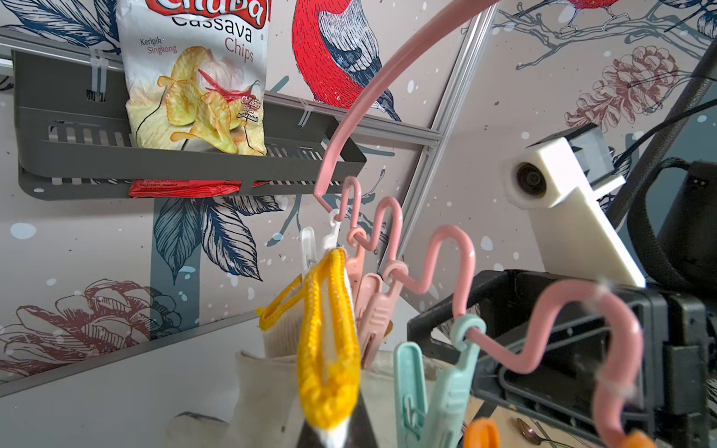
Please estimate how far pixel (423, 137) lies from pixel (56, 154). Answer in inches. 27.3 inches
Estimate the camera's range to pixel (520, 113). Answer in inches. 28.7 inches
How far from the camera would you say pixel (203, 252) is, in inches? 22.2 inches
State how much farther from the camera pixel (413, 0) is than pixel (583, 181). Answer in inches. 17.6 inches
